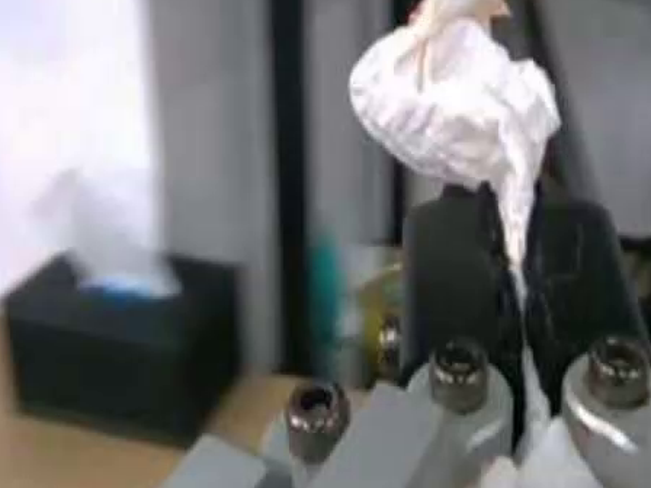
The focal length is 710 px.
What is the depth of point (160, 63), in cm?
72.2
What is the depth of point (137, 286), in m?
0.682
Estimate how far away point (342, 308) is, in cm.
106.9
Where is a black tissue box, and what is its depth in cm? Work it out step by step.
Pixel: (131, 365)
Edges: (9, 350), (239, 350)
Apparent span = 239 - 9 = 230 px
Physical span ~ 21.7 cm
Depth = focal length * physical span / apparent span = 710 * 21.7 / 230 = 67.0 cm
